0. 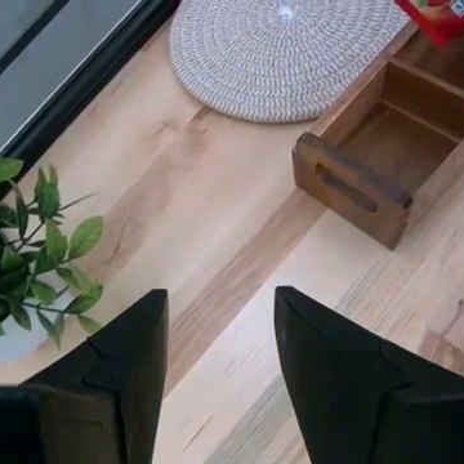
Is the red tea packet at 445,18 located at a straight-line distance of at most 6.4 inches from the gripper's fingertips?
Nope.
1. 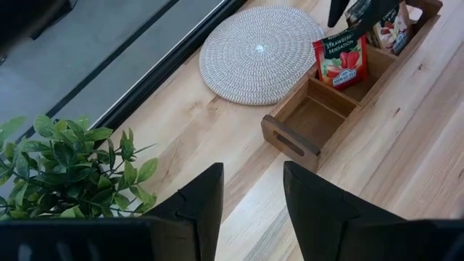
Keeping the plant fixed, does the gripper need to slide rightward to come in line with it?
Nope.
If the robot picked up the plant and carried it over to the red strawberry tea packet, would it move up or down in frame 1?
Up.
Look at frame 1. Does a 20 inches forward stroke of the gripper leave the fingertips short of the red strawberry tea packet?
Nope.
